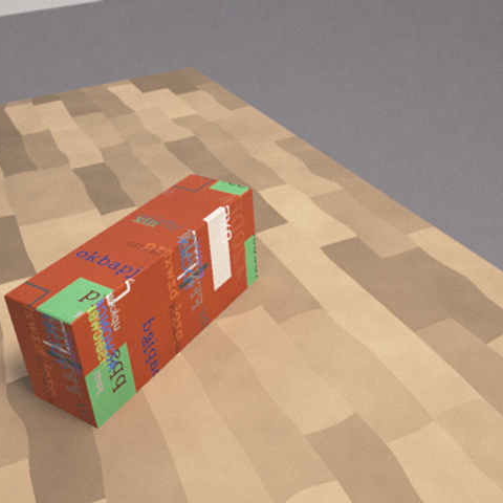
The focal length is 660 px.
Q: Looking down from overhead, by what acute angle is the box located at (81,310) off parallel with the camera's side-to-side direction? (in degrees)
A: 57
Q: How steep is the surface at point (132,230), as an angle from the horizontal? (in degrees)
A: 0
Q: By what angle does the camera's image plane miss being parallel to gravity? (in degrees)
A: 32
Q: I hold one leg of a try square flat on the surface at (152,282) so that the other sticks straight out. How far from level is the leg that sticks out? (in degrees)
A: 0
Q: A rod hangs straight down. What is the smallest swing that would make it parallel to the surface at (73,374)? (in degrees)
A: 0
